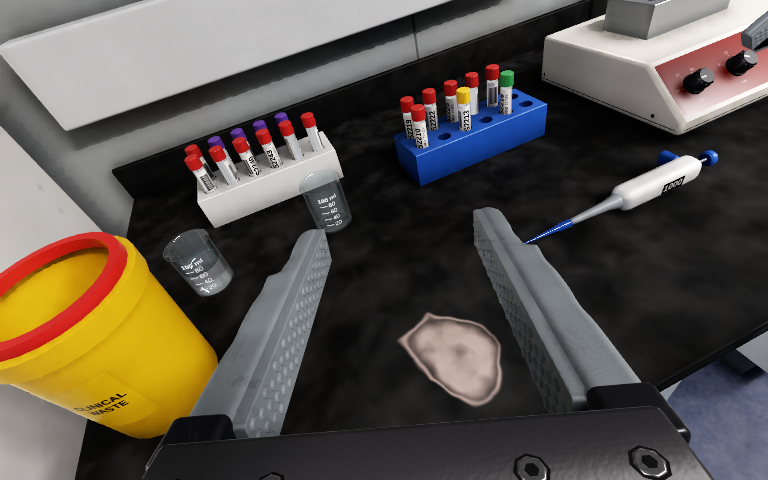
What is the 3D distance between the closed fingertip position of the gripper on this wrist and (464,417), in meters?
0.21

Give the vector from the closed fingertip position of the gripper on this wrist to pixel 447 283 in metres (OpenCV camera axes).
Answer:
(0.062, 0.049, 0.239)

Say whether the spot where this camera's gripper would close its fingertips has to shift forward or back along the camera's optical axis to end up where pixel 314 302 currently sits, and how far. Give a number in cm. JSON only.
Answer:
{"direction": "back", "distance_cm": 3.0}

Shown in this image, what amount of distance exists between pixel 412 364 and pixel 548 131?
429 millimetres

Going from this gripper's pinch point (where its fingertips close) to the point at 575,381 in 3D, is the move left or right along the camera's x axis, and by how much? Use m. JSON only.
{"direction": "right", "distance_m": 0.031}

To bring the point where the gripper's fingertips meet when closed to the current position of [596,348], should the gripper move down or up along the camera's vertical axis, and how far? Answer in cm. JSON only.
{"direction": "down", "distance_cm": 2.5}

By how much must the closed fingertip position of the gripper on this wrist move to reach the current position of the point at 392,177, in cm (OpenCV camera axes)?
(0.6, -9.4, 40.6)

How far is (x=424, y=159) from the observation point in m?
0.52

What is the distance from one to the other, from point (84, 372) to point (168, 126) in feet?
1.67

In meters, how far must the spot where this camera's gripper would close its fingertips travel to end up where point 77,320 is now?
0.23

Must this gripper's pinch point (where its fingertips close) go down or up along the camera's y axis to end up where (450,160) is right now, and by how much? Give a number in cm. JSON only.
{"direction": "up", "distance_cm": 11.1}

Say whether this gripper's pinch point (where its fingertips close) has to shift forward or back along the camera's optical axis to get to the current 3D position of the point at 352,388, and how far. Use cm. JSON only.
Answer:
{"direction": "forward", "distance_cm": 17.5}

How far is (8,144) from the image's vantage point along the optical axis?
540 millimetres

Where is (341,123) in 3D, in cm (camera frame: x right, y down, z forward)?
(-8.4, -23.0, 74.4)

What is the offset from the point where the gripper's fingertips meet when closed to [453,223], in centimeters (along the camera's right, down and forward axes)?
(8.0, -1.9, 30.5)

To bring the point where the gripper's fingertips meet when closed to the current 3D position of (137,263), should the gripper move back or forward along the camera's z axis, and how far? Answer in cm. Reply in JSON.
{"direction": "forward", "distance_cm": 12.6}

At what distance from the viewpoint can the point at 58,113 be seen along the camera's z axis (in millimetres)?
545

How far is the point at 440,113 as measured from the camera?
27.22 inches

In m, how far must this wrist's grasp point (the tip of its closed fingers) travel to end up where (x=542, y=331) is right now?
0.09

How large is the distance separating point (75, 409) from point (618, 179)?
1.968ft
